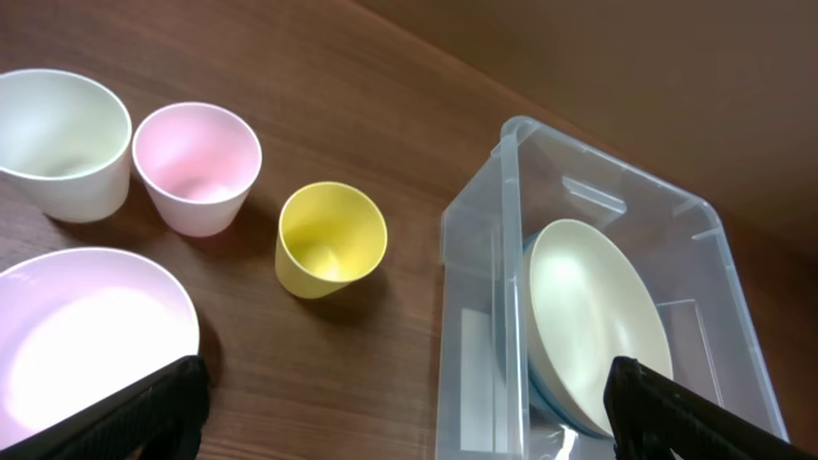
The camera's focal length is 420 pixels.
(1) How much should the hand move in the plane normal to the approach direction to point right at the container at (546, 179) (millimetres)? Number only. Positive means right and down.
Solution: [+133, +61]
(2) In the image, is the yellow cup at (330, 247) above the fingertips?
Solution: Yes.
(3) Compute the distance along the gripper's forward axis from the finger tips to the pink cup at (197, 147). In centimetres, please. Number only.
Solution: 23.6
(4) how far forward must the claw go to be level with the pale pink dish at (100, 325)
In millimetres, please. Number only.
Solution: 146
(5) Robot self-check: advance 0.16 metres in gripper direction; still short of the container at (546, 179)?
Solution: Yes.
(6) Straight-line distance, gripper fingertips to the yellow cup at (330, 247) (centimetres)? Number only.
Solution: 27.6
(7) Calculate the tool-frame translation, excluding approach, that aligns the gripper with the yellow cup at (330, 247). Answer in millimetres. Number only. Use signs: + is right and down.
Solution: [-70, +100]
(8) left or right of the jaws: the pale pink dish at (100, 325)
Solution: left
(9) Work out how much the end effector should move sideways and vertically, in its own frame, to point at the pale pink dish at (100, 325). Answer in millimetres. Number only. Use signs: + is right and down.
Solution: [-206, +104]
